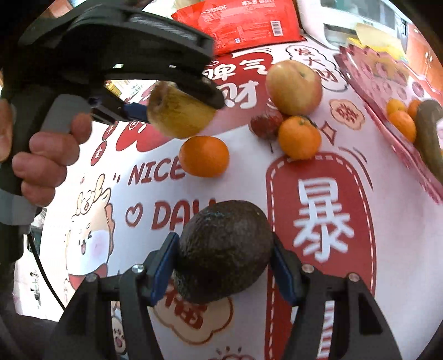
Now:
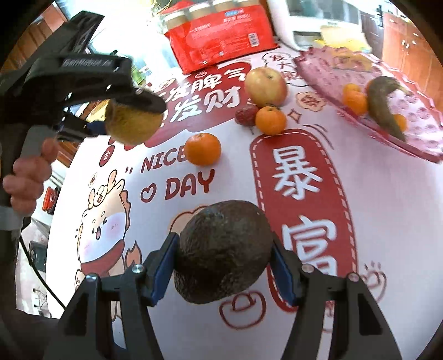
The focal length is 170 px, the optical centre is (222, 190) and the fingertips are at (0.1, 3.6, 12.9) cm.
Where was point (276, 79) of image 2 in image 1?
[310, 78]
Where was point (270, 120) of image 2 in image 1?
[300, 141]
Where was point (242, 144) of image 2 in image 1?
[256, 166]
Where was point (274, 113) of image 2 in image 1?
[307, 130]
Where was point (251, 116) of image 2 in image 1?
[273, 128]
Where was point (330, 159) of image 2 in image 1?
[368, 205]
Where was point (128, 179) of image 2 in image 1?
[115, 190]
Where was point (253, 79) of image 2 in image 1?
[281, 74]
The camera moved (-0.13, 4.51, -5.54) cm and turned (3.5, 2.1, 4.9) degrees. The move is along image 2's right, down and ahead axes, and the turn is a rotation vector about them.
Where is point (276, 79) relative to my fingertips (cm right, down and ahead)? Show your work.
Same point in image 1: (310, 78)
Lens distortion: too large to triangulate
Depth by eye ≈ 19.1 cm
Right of the camera ≈ 7.6 cm
Down from the camera ≈ -15.6 cm
From the fingertips = (right, down, depth) - fingertips = (7.6, -15.6, 19.1) - (0.1, 3.6, 12.9) = (7.5, -19.2, 6.2) cm
If I closed now, would that point be between the fingertips? no
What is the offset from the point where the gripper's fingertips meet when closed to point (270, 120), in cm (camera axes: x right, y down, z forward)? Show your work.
Same point in image 1: (300, 141)
Lens distortion: too large to triangulate
Depth by eye ≈ 18.5 cm
Right of the camera ≈ 5.8 cm
Down from the camera ≈ -8.4 cm
From the fingertips = (right, down, depth) - fingertips = (5.8, -8.4, 18.5) - (0.1, 3.6, 12.9) = (5.7, -12.0, 5.6) cm
If I closed now, would that point be between the fingertips? no
